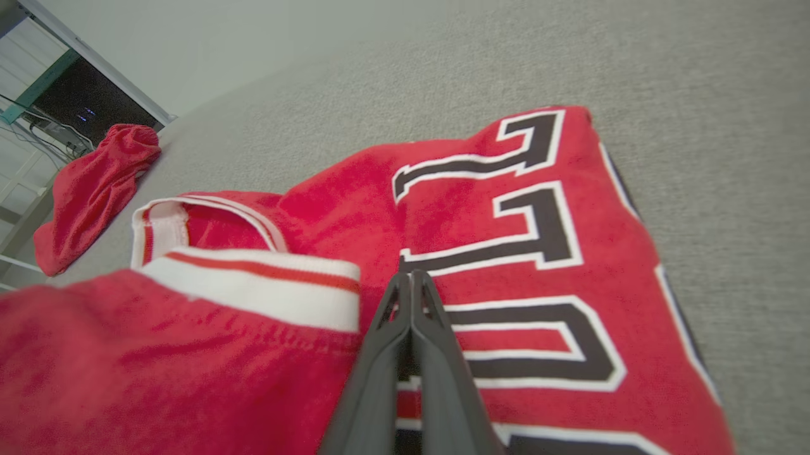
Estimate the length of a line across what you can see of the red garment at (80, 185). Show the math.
Real size ≈ 7.8 cm
Endpoints: (61, 169), (114, 215)
Size in the image = √((114 - 61)² + (215 - 169)²) = 70 px
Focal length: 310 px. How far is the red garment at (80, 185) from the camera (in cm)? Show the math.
Depth = focal length · real size / size in the image = 310 · 7.8 / 70 = 34.5 cm
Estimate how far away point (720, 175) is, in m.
0.101
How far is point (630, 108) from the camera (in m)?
0.129
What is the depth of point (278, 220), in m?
0.151
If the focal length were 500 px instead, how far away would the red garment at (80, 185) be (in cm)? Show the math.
Depth = focal length · real size / size in the image = 500 · 7.8 / 70 = 55.7 cm
